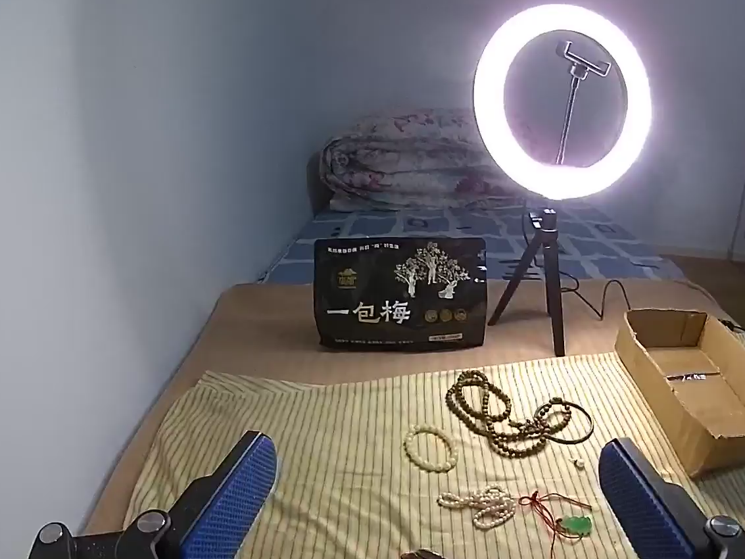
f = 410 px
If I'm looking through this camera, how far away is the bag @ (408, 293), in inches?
21.1 inches

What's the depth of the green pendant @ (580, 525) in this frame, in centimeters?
31.0 centimeters

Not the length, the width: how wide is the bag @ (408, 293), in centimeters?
15.0 centimeters

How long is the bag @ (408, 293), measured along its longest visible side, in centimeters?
23.1 centimeters

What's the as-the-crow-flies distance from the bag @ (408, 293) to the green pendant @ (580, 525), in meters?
0.354 meters

